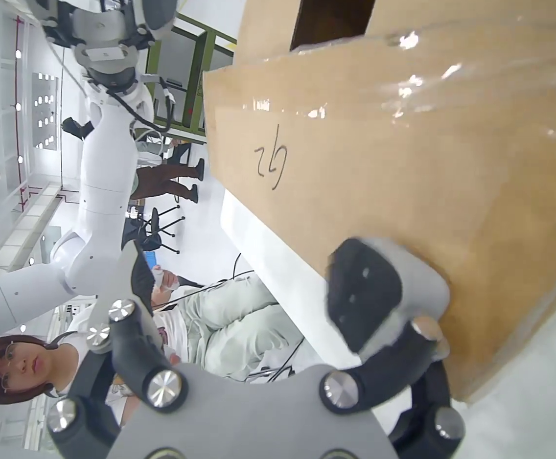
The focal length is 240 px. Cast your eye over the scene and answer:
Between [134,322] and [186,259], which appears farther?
[186,259]

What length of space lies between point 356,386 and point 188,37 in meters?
2.046

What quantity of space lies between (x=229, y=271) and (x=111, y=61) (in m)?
1.864

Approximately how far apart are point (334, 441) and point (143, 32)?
35.5 cm

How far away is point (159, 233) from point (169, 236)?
20.3 centimetres

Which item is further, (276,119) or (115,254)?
(115,254)

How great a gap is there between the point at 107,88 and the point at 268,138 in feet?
0.891

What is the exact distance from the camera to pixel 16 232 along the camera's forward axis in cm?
421.6

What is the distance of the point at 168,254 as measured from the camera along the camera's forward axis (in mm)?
3653

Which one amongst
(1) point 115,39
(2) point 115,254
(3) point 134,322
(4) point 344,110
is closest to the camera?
(3) point 134,322

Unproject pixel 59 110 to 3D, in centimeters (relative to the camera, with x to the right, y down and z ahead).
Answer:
(-491.7, -267.7, 462.4)

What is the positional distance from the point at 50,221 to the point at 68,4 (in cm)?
662.3

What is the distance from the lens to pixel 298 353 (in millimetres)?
774

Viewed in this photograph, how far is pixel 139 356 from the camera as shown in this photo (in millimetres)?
63

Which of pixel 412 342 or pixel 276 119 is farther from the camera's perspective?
pixel 276 119

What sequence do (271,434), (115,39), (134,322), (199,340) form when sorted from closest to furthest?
1. (271,434)
2. (134,322)
3. (115,39)
4. (199,340)

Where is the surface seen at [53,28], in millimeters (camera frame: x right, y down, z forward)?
(-229, -207, 197)

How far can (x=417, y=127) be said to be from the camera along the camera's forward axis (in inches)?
3.67

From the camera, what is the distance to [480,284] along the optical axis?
0.080m

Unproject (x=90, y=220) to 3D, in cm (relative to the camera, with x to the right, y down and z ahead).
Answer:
(-34.3, -1.5, 39.3)

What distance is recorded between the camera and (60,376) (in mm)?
612

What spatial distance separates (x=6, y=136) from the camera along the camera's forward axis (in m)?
4.033

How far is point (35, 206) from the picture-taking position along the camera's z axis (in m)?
4.565
